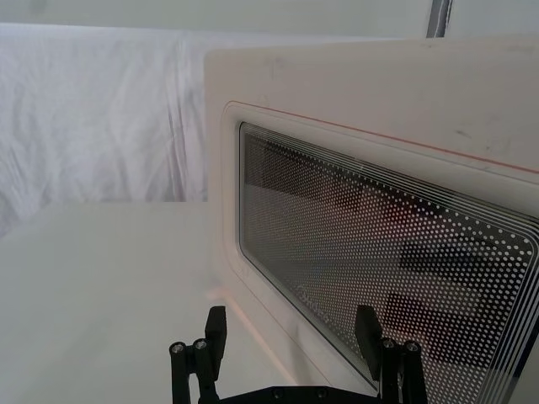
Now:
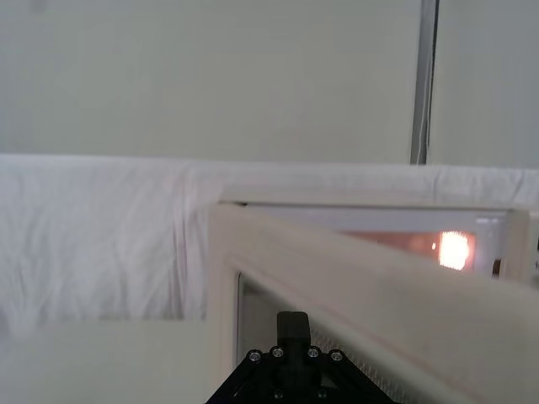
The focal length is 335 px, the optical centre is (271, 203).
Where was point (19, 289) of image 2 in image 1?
[17, 173]
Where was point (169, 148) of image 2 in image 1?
[158, 24]
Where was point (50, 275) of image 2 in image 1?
[45, 159]
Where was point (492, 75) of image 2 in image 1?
out of view
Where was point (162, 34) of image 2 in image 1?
out of view
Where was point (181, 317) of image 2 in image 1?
[182, 200]
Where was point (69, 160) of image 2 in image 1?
[44, 29]
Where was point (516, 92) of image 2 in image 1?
out of view
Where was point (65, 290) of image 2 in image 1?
[63, 175]
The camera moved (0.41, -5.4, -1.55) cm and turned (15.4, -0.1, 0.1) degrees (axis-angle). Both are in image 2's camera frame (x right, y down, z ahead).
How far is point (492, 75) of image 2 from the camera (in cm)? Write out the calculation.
Same point in image 1: out of view, so can't triangulate
Estimated depth ≈ 93.1 cm
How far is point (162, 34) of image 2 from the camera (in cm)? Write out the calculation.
Same point in image 1: out of view, so can't triangulate
Estimated depth ≈ 84.9 cm
